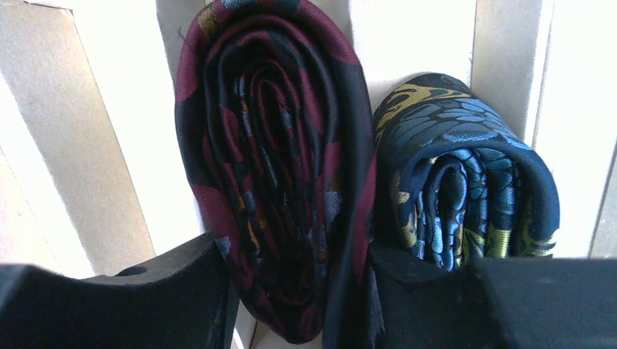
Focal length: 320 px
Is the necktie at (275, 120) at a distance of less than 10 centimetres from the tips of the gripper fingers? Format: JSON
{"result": true}
